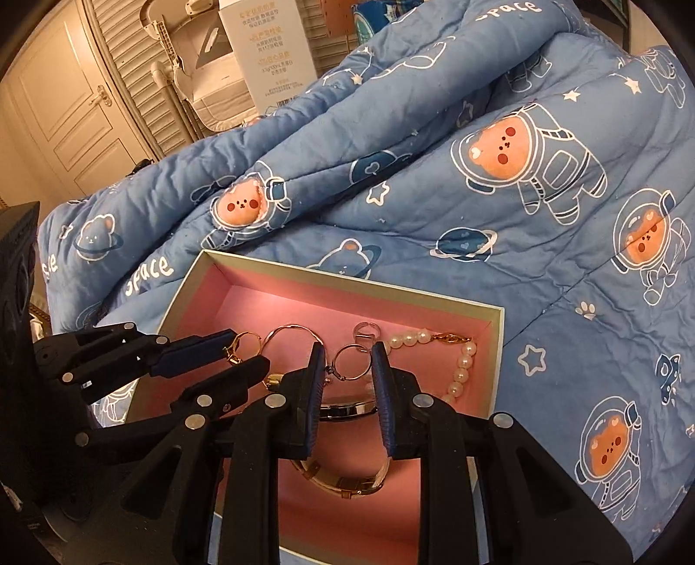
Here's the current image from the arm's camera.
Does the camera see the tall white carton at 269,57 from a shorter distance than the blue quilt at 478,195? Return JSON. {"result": false}
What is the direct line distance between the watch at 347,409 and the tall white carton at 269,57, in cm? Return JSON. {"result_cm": 46.1}
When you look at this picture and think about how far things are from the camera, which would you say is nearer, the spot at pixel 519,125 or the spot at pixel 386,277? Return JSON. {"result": "spot at pixel 519,125"}
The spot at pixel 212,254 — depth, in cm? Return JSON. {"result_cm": 17.4}
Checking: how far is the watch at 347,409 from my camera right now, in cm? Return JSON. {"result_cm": 12.0}
